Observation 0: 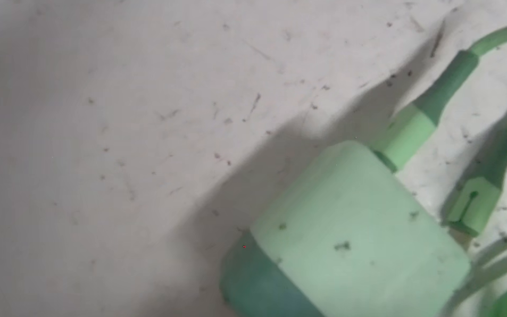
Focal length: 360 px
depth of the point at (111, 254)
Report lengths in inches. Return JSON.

{"answer_in": 3.9}

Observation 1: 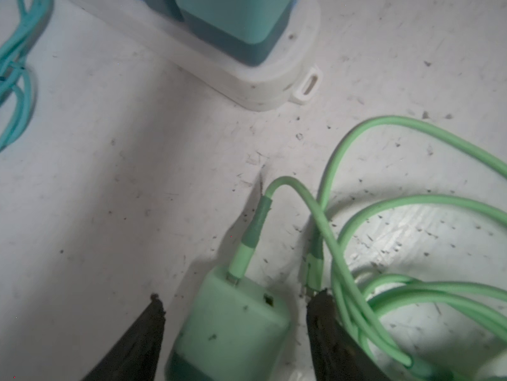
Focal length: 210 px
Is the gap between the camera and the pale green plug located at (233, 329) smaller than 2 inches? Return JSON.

{"answer": false}

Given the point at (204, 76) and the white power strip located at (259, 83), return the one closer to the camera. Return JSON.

{"answer": "white power strip located at (259, 83)"}

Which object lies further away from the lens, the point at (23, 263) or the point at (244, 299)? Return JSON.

{"answer": "point at (23, 263)"}

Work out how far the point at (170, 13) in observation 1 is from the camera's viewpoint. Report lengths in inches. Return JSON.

{"answer_in": 3.6}

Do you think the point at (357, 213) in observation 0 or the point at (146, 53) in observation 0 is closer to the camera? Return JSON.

{"answer": "point at (357, 213) in observation 0"}

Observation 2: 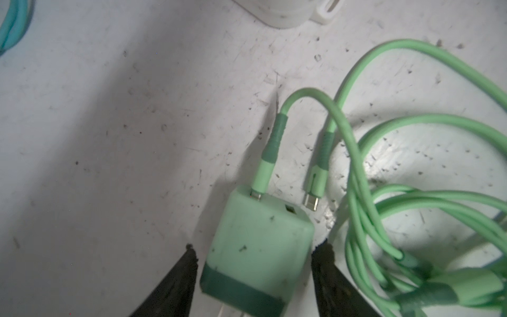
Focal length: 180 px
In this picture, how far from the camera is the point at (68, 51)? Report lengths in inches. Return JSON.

{"answer_in": 4.4}

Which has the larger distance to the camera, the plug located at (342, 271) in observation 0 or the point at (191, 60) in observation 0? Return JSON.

{"answer": "point at (191, 60) in observation 0"}

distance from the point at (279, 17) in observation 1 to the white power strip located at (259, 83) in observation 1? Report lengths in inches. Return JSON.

{"answer_in": 0.9}

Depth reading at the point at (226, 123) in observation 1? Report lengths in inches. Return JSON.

{"answer_in": 4.8}

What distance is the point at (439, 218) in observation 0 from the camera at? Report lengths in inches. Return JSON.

{"answer_in": 4.2}

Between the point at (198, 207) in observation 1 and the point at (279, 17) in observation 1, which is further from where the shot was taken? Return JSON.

{"answer": "point at (198, 207) in observation 1"}

